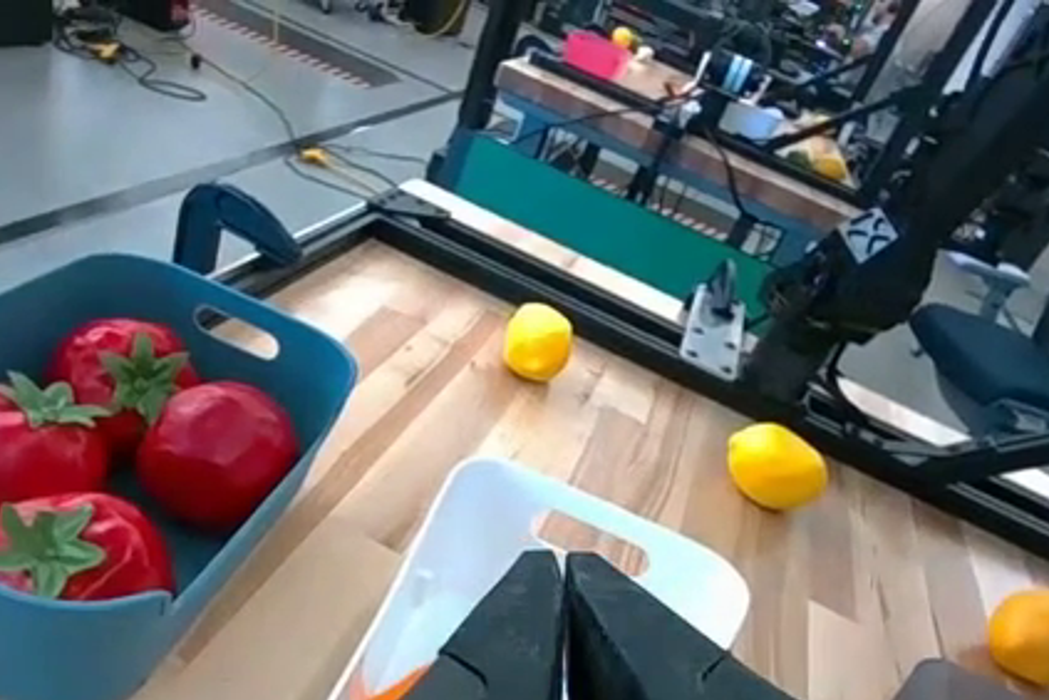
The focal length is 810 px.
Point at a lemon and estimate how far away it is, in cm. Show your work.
Location: (534, 331)
Edge pixels: (538, 304), (538, 381)
Size in pixels = 381 − 304 = 77 px
True size ≈ 5.6 cm
Distance = focal length × true size ÷ size in pixels = 810 × 5.6 ÷ 77 = 58.9 cm
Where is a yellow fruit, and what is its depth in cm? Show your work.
Location: (772, 460)
Edge pixels: (739, 432), (807, 500)
Size in pixels = √((807 − 739)² + (500 − 432)²) = 96 px
True size ≈ 6.5 cm
Distance = focal length × true size ÷ size in pixels = 810 × 6.5 ÷ 96 = 54.8 cm
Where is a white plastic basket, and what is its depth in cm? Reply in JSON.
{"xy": [502, 497], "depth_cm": 36.2}
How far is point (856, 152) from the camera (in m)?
1.826
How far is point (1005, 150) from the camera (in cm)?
51.0
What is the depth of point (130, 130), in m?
2.998
